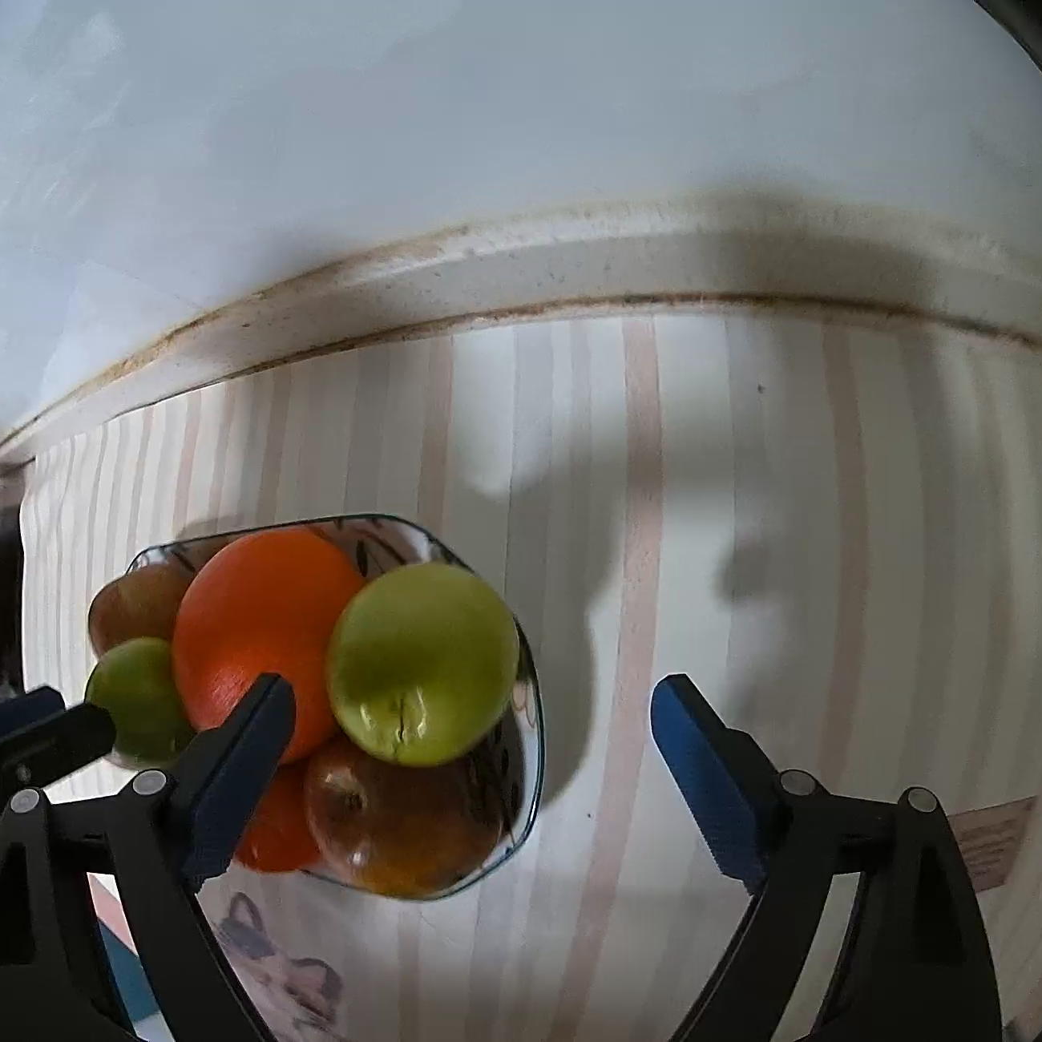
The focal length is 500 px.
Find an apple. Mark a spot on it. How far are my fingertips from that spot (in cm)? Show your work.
Where the fingertips would meet: pixel (476, 682), depth ≈ 12.9 cm
Apple: pixel (423, 652), depth ≈ 11.2 cm
Ahead = object depth - fingertip depth = 11.2 - 12.9 = -1.7 cm
Right of the fingertips ≈ -1.2 cm
Down from the fingertips ≈ -1.2 cm
Distance = √(ahead² + right² + down²) = √((-1.7)² + (-1.2)² + (-1.2)²) = 2.4 cm
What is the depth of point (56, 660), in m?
0.343
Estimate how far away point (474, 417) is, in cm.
19.6
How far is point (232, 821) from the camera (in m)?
0.074
